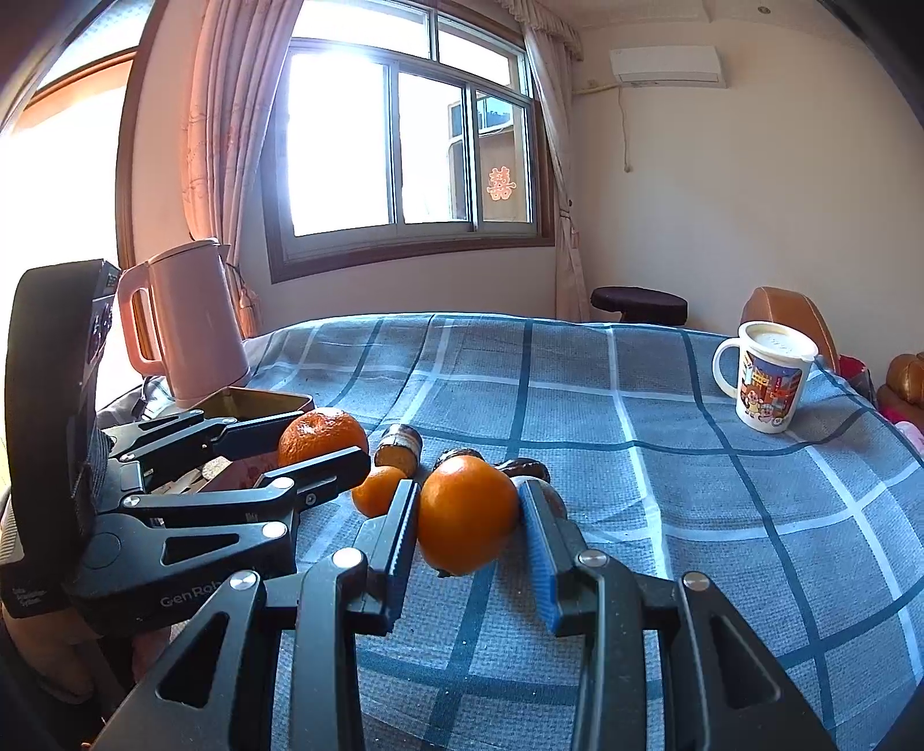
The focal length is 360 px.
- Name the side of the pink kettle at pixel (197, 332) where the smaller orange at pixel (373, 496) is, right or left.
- Right.
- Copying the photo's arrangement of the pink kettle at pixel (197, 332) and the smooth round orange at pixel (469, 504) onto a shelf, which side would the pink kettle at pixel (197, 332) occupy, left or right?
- Left.
